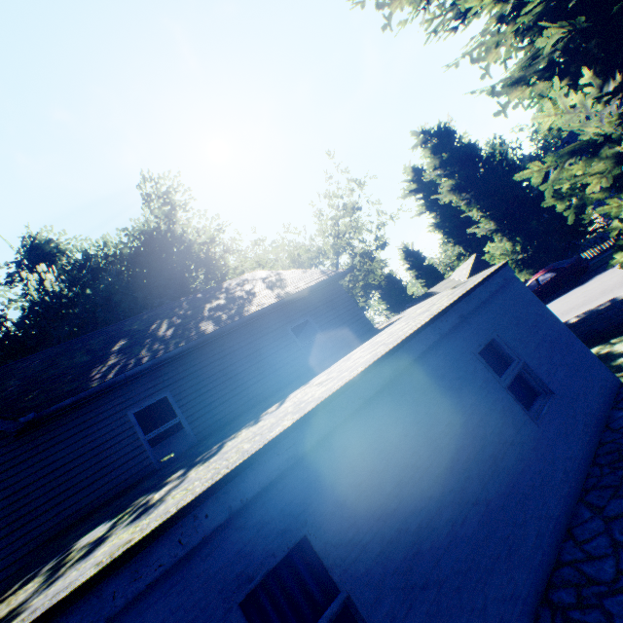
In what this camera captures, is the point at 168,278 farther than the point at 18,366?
Yes

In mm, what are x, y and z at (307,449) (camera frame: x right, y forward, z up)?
(-52, 3732, -1650)

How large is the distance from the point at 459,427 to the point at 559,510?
70.9 inches

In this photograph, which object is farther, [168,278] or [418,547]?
[168,278]

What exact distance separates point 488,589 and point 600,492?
246 centimetres

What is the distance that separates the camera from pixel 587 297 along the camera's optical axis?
1422cm

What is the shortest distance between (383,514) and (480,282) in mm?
5016

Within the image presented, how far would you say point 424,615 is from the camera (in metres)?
3.32

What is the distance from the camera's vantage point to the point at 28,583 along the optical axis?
3.57 metres

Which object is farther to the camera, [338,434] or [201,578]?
[338,434]

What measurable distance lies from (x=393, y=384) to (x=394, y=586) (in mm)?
2328

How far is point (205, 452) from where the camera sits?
5.48 m

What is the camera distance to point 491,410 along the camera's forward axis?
508 centimetres

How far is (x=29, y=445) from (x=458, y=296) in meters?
9.57

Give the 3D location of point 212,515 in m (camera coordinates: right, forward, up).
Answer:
(-0.98, 3.10, -2.03)

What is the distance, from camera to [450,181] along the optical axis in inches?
990

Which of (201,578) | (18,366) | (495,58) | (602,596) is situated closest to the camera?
(201,578)

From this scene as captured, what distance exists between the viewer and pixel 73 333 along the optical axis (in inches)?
667

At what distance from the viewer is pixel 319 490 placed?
3.60 meters

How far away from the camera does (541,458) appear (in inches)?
194

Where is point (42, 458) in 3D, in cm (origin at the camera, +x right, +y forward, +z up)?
(-581, 672, -316)

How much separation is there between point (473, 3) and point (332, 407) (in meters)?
8.07

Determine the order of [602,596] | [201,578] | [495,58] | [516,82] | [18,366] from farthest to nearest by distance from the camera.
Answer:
[18,366] > [495,58] > [516,82] > [602,596] > [201,578]
